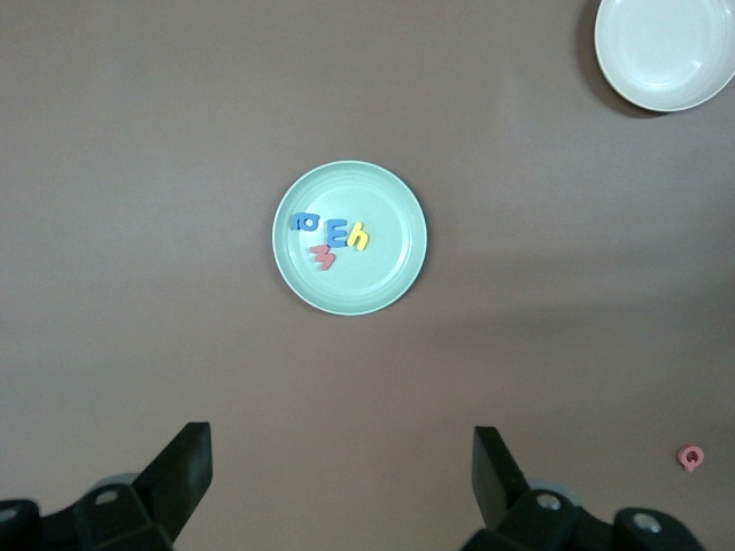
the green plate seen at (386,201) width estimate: 20.2 centimeters.
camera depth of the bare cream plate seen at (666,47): 58.3 centimeters.
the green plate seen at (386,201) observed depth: 58.9 centimeters.
